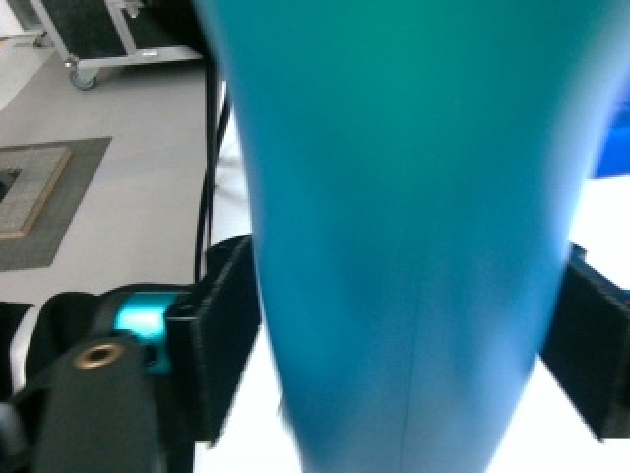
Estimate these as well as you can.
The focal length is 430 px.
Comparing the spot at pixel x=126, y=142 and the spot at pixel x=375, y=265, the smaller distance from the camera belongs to the spot at pixel x=375, y=265.
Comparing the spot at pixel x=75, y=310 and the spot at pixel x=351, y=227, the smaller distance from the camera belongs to the spot at pixel x=351, y=227.
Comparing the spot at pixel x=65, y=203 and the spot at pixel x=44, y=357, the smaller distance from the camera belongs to the spot at pixel x=44, y=357.
